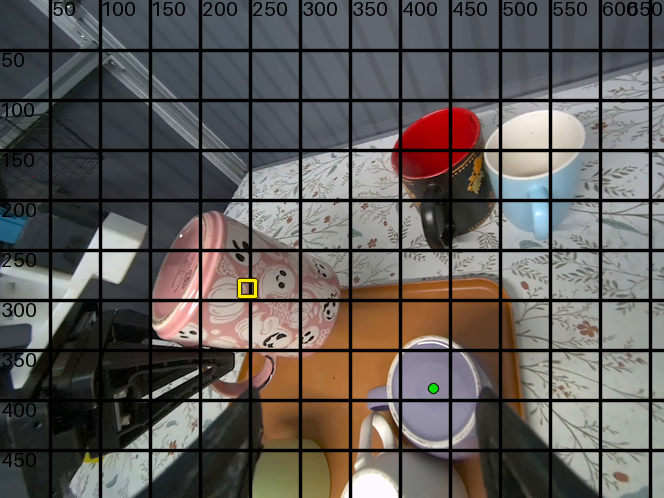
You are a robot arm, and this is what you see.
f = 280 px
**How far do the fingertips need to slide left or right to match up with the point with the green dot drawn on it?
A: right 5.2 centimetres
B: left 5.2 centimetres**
A

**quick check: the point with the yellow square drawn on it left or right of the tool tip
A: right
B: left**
B

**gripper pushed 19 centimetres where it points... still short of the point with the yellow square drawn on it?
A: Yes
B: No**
B

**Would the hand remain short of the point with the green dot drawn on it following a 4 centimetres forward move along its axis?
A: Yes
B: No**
A

